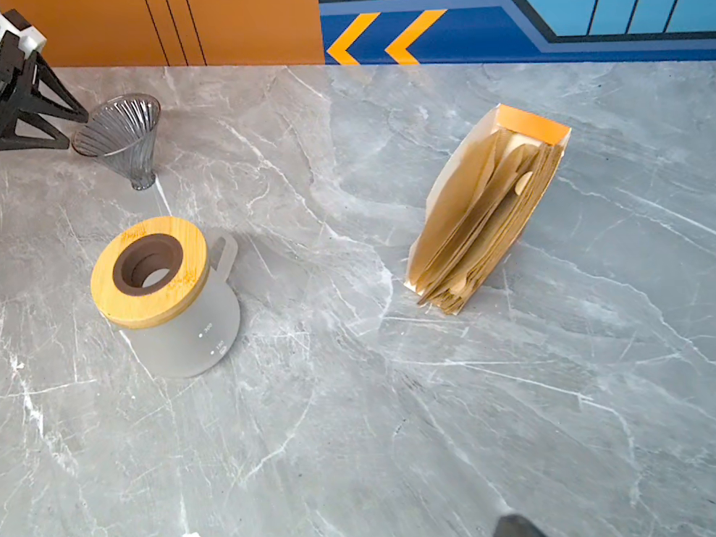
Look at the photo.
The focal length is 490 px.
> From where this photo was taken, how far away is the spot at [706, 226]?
19.1 inches, roughly.
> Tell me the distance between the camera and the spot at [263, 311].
Depth: 17.9 inches.
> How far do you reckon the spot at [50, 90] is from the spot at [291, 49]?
It's about 13.8 inches.
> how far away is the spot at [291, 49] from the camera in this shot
About 28.3 inches from the camera.
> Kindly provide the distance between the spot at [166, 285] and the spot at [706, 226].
Best guess: 17.8 inches.
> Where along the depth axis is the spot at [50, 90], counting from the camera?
It's roughly 19.7 inches from the lens.
